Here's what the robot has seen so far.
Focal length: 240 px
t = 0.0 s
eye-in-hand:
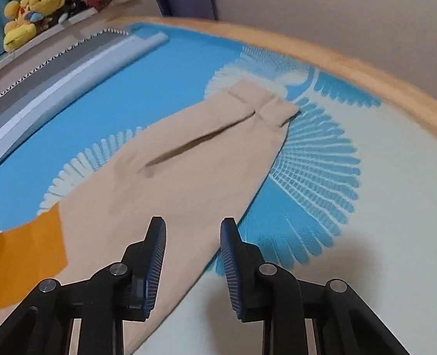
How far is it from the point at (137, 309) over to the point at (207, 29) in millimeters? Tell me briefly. It comes to 545 millimetres.
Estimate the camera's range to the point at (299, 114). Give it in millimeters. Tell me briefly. Close to 296 millimetres.
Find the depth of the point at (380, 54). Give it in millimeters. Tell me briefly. Roughly 463 millimetres.
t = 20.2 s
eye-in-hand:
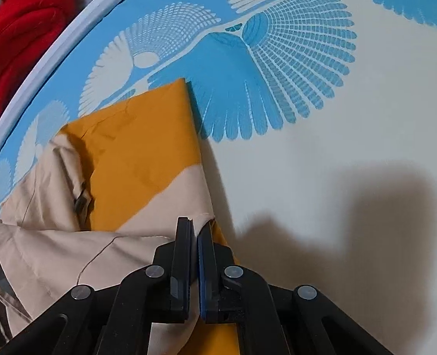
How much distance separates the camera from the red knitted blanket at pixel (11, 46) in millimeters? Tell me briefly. Approximately 428 millimetres.
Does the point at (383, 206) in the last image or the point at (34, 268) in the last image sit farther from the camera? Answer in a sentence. That would be the point at (34, 268) in the last image.
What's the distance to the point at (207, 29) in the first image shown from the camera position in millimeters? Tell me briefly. Estimated at 462 millimetres.
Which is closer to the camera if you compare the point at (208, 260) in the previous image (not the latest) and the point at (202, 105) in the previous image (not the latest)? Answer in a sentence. The point at (208, 260) in the previous image (not the latest) is closest.
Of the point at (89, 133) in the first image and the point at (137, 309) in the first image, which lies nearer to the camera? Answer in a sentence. It looks like the point at (137, 309) in the first image is nearer.
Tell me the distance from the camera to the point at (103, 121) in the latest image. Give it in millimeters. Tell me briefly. It's 270 millimetres away.
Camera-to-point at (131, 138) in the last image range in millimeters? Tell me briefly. Approximately 240 millimetres.
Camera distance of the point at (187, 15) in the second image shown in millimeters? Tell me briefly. Close to 287 millimetres.
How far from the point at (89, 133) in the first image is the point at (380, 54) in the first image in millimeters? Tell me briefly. About 706 millimetres.
